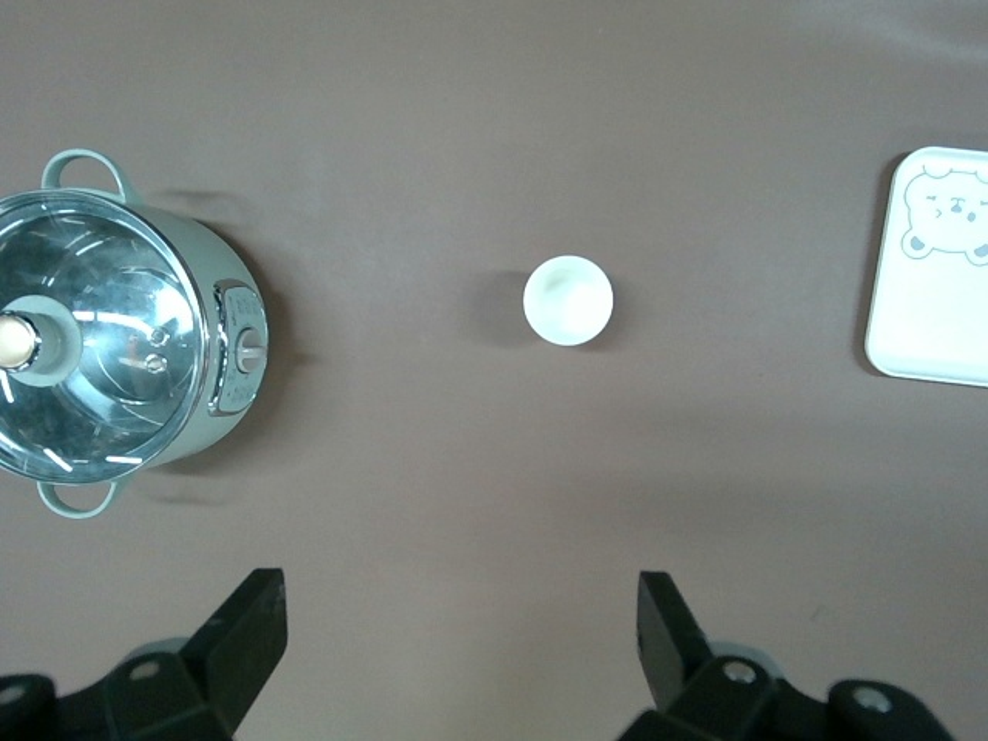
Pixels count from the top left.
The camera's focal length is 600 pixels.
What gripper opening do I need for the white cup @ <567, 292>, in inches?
~3.0 inches

